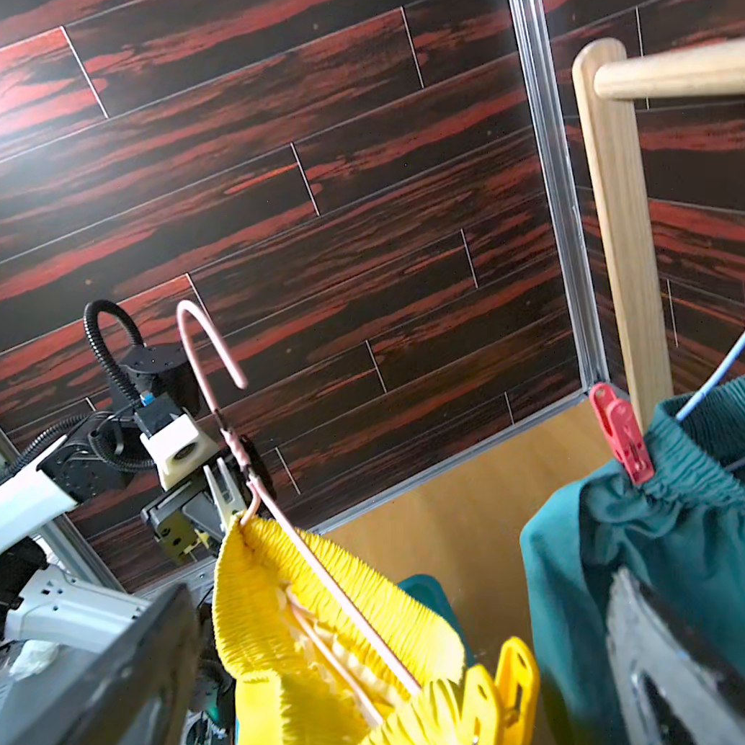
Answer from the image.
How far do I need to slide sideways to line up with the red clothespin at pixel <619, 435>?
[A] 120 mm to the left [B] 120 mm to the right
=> [B] 120 mm to the right
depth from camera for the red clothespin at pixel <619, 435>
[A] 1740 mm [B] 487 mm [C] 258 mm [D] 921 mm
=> [C] 258 mm
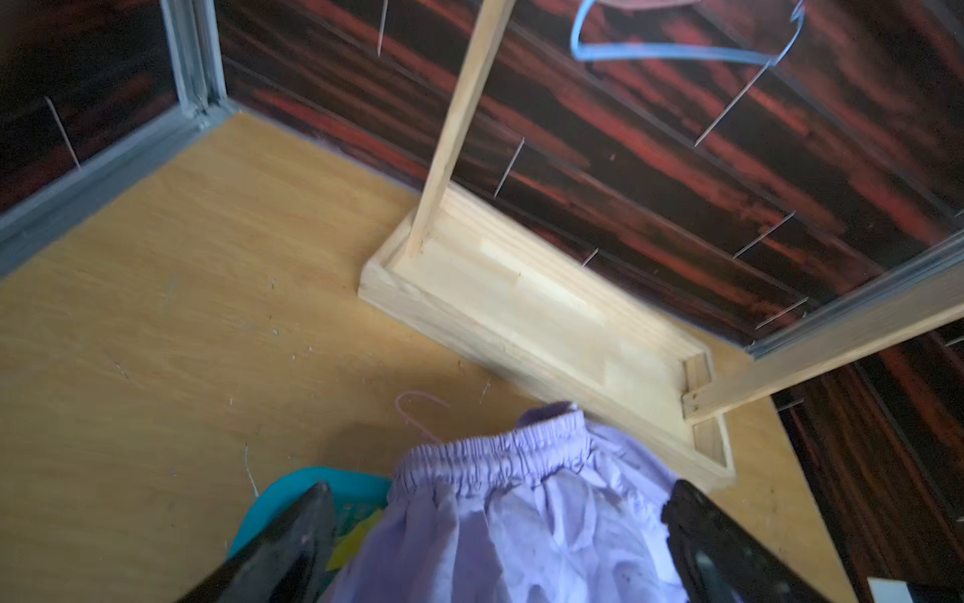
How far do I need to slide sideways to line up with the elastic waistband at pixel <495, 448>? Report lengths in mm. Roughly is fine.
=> 1 mm to the right.
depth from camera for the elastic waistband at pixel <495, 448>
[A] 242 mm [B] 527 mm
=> [A] 242 mm
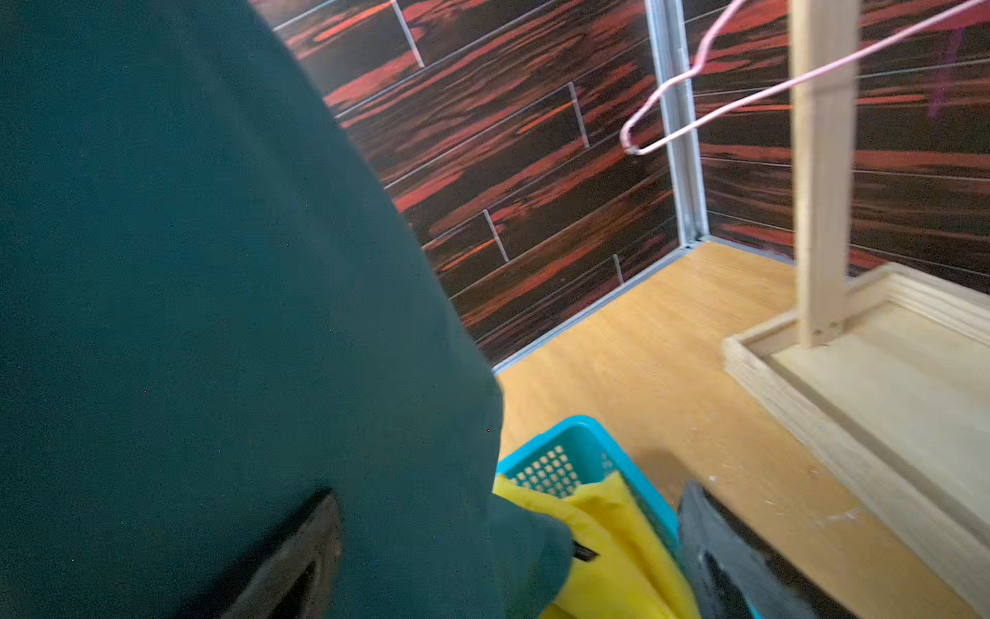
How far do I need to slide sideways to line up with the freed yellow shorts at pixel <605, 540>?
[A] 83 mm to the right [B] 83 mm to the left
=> [A] 83 mm to the right
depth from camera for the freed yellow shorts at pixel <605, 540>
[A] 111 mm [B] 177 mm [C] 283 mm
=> [C] 283 mm
